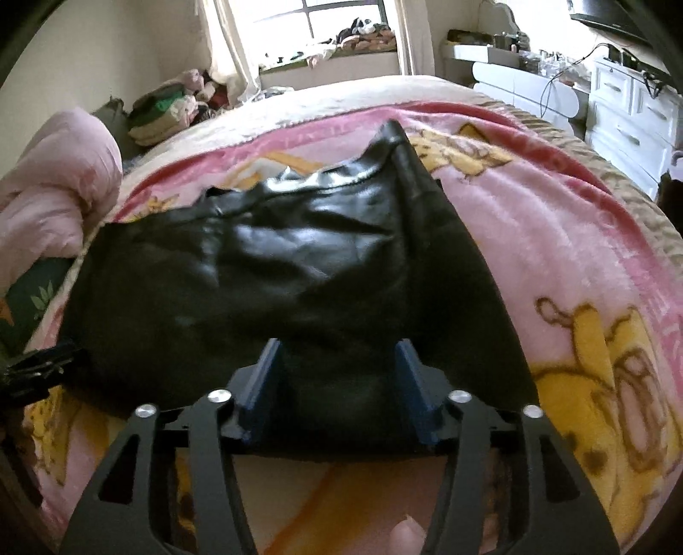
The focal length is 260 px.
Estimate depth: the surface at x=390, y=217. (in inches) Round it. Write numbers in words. Seven inches
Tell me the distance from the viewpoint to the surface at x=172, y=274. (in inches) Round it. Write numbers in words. Seven inches
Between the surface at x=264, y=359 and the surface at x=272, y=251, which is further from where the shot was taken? The surface at x=272, y=251
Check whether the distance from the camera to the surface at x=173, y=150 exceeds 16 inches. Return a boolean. True
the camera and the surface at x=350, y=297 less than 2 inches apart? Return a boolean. False
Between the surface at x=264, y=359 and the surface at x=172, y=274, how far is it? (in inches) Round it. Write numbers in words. Five inches
